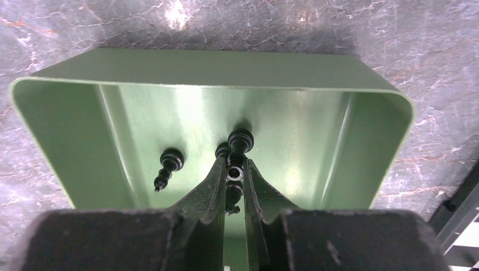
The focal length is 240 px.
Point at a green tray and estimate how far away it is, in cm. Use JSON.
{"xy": [209, 68], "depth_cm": 11.9}
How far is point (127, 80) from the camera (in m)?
0.104
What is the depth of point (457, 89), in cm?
15.2
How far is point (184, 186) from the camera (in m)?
0.218
